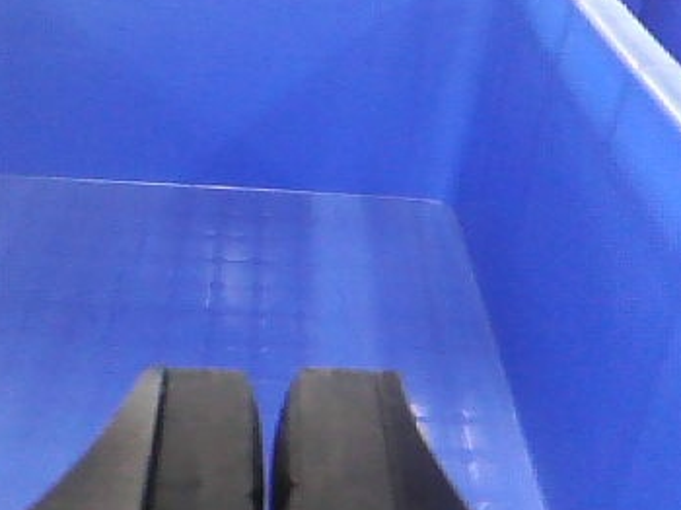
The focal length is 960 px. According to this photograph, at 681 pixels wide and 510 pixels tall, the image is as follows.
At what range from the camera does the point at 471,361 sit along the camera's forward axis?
418mm

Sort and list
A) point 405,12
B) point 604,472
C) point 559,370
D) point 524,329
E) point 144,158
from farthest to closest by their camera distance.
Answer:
1. point 144,158
2. point 405,12
3. point 524,329
4. point 559,370
5. point 604,472

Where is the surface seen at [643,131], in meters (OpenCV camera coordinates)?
(0.087, -0.036, 0.290)

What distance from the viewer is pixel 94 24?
0.474 metres

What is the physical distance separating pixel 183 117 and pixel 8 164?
0.101m

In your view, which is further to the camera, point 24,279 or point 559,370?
point 24,279

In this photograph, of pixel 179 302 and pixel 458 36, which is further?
pixel 458 36

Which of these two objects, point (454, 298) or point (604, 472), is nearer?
point (604, 472)

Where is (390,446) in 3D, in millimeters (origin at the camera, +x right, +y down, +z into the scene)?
(5, 19, 97)

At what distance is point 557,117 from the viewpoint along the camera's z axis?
365 mm

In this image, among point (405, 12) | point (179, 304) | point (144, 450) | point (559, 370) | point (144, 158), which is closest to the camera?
point (144, 450)

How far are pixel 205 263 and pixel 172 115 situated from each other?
0.300ft

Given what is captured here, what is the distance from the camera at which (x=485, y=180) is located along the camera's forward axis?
1.519 ft

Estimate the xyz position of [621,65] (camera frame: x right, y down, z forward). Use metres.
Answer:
(0.087, -0.059, 0.308)

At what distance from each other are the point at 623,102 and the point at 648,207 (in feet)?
0.130

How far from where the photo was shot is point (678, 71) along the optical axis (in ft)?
0.979

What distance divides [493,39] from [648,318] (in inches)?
8.59

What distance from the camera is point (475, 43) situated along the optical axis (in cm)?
47.8

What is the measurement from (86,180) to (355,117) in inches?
5.92

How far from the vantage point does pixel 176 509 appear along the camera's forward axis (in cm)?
8.8

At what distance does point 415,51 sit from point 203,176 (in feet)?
0.428

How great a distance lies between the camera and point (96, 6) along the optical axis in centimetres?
46.9

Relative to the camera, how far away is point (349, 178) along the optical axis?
1.711ft
